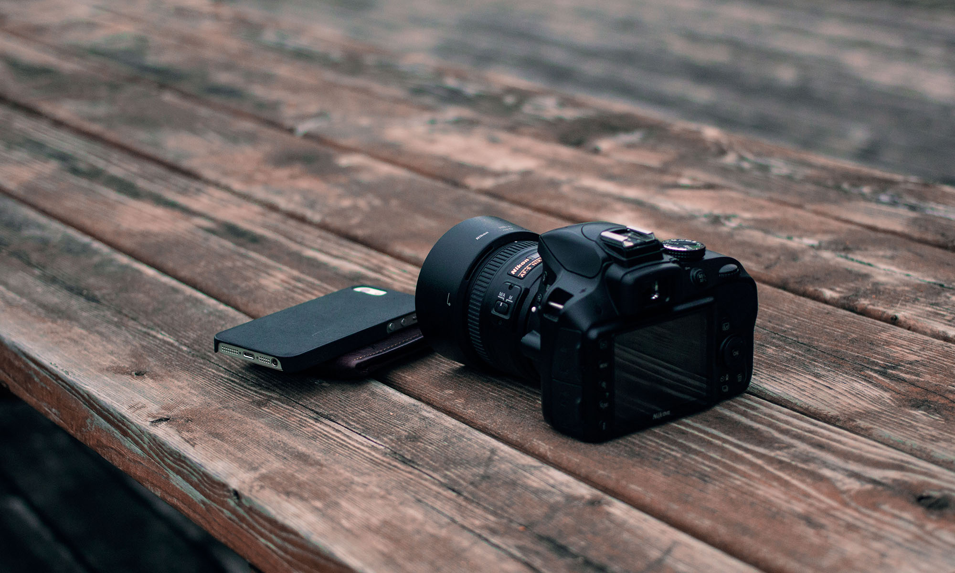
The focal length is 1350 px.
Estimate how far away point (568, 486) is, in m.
0.653
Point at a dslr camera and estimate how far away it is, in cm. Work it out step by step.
Pixel: (592, 320)
Endpoints: (417, 282), (749, 351)
Apparent size = √((749 − 417)² + (351 − 282)²) = 339 px
Real size ≈ 17.1 cm
Depth = focal length × real size / apparent size = 1350 × 17.1 / 339 = 68.1 cm
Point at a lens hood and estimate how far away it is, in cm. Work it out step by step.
Pixel: (456, 282)
Endpoints: (431, 345), (485, 216)
Apparent size = √((485 − 431)² + (345 − 216)²) = 140 px
Real size ≈ 7.6 cm
Depth = focal length × real size / apparent size = 1350 × 7.6 / 140 = 73.3 cm
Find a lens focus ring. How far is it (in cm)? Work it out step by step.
Pixel: (482, 291)
Endpoints: (471, 343), (512, 242)
Apparent size = √((512 − 471)² + (343 − 242)²) = 109 px
Real size ≈ 5.8 cm
Depth = focal length × real size / apparent size = 1350 × 5.8 / 109 = 71.8 cm
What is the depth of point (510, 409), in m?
0.719
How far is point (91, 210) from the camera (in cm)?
99.6
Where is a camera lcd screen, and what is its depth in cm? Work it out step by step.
Pixel: (661, 366)
Endpoints: (615, 417), (707, 308)
Apparent size = √((707 − 615)² + (417 − 308)²) = 143 px
Real size ≈ 7.2 cm
Depth = focal length × real size / apparent size = 1350 × 7.2 / 143 = 68.0 cm
